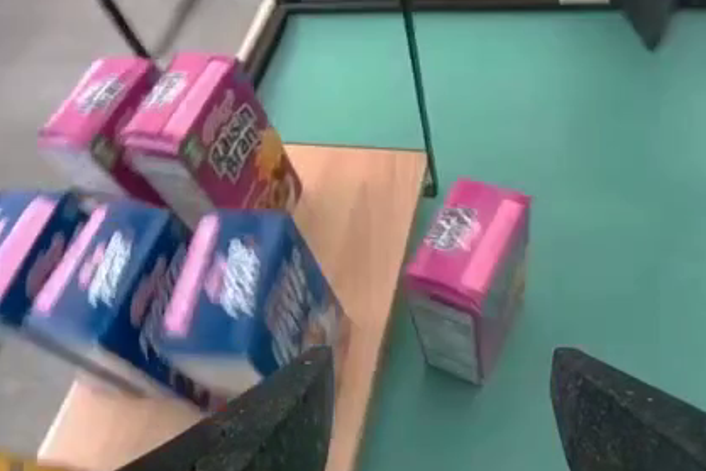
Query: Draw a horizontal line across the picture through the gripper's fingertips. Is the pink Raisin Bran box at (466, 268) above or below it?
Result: The pink Raisin Bran box at (466, 268) appears above the gripper's fingertips in the picture.
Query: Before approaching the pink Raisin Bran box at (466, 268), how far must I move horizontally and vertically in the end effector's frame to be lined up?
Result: It's 23 mm right and 30 mm down in the gripper's frame.
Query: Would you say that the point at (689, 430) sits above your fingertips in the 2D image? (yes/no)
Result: No.
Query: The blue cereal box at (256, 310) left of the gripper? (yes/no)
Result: yes
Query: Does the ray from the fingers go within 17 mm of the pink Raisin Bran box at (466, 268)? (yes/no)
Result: no
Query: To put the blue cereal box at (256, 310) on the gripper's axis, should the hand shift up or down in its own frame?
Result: To aim directly at the blue cereal box at (256, 310), the end effector must shift, in its own frame, down.
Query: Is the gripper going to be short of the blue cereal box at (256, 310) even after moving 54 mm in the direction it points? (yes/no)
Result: yes
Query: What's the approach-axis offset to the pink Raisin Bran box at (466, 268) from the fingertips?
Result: Looks like 148 mm.
